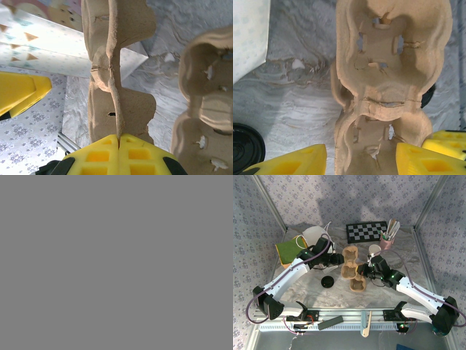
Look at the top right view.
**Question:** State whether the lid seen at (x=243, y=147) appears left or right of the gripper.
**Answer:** left

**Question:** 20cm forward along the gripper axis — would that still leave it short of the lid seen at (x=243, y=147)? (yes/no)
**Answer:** no

